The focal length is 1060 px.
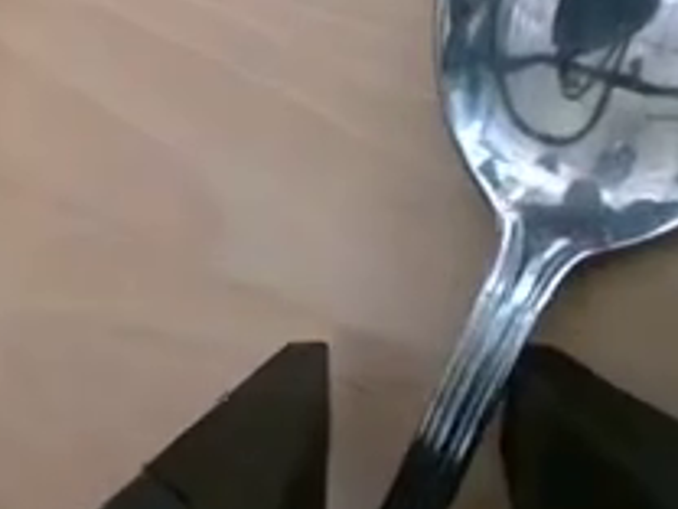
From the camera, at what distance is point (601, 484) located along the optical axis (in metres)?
0.079

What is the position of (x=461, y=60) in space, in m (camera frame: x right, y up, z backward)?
(0.012, 0.019, -0.102)

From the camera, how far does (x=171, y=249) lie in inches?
4.68

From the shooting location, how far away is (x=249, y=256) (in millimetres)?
116

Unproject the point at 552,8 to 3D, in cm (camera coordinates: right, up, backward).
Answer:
(2.0, 2.3, -9.9)

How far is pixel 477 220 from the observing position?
110 mm

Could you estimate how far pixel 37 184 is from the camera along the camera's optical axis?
0.405ft

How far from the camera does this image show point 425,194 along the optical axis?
11.2cm

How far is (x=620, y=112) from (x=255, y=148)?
4.0 centimetres

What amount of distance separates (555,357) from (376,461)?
0.023 metres

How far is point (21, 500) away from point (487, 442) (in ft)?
0.179

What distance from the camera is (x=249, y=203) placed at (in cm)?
11.7

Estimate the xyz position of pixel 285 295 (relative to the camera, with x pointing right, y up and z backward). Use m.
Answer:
(-0.006, -0.004, -0.115)

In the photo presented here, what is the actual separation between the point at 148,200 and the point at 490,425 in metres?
0.045

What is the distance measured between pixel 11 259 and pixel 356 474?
0.157 feet

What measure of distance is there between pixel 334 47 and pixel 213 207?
22 mm

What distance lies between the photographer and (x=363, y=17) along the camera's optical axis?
114 mm

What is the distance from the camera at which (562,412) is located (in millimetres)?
89
